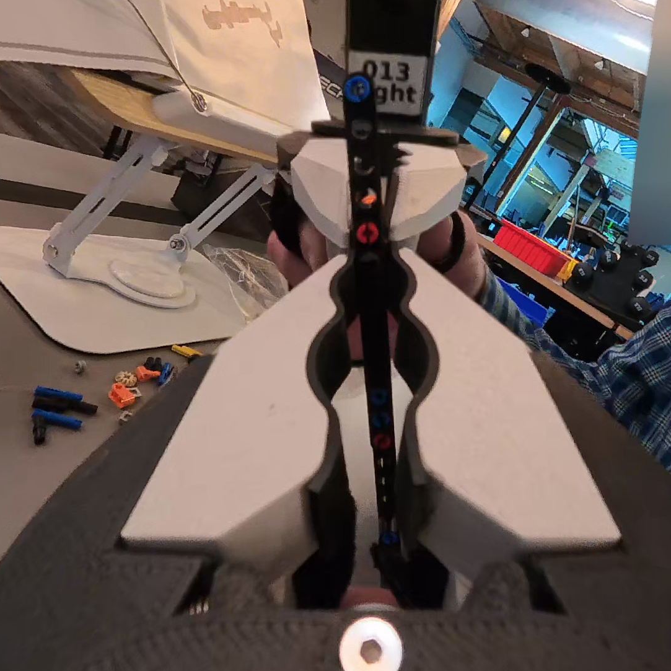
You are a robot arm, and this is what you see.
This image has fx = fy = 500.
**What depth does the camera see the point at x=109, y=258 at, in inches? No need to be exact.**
18 in

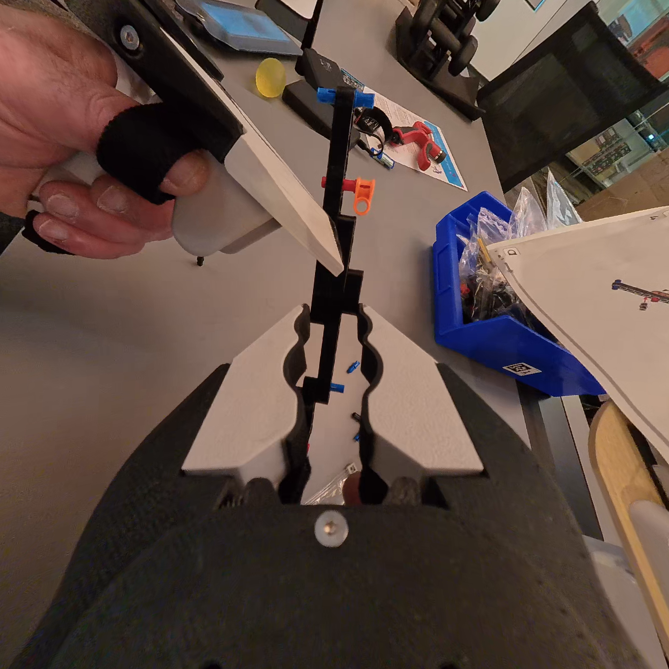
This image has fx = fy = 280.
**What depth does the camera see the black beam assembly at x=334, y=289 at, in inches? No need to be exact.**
6 in

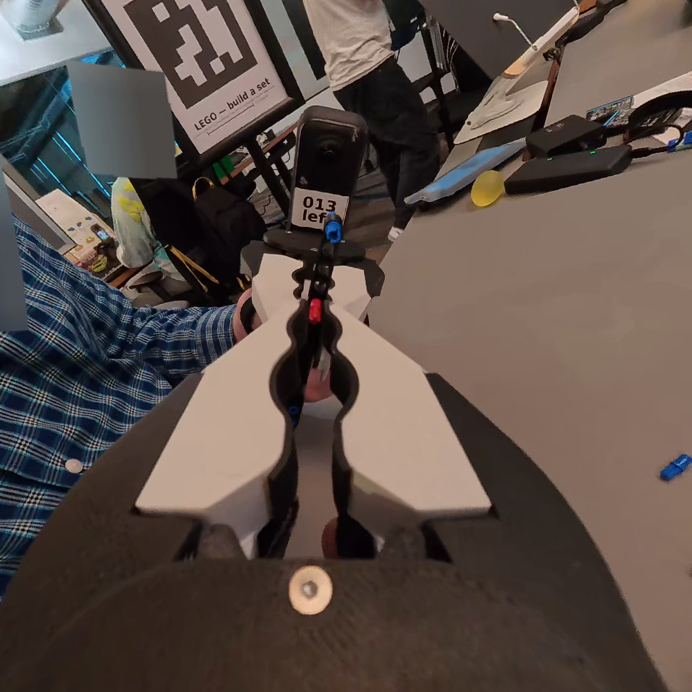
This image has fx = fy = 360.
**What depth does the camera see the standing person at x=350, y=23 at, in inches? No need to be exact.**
55 in

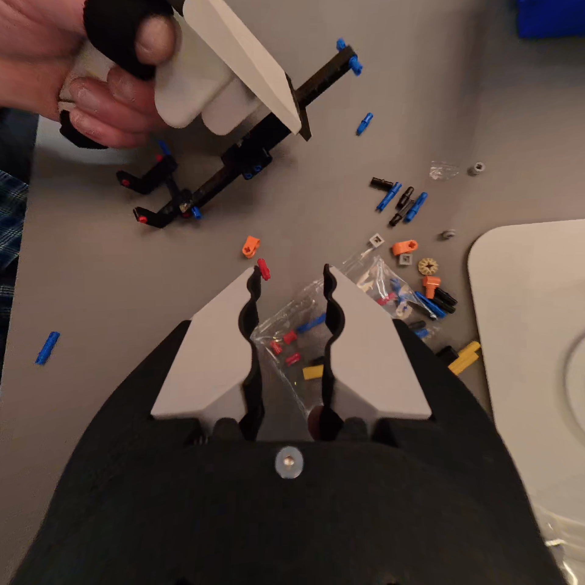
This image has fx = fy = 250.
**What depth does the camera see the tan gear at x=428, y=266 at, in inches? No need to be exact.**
7 in

